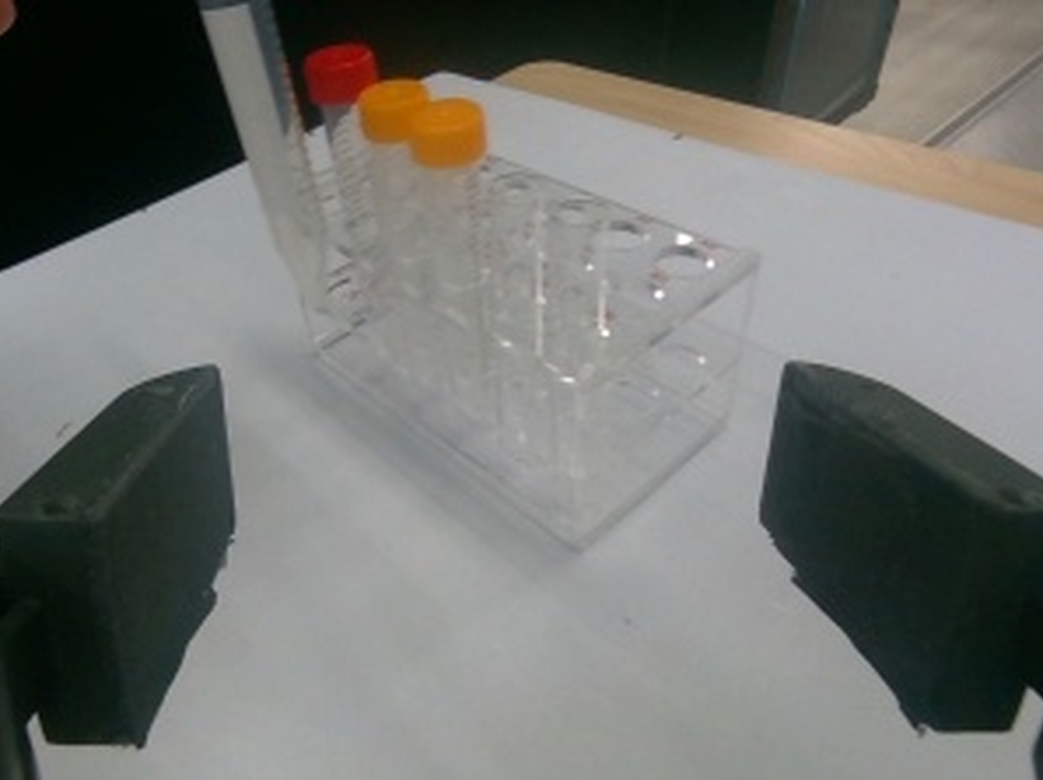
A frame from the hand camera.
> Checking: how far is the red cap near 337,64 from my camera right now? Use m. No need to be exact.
around 0.22 m
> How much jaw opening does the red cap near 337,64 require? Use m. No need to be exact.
around 0.02 m
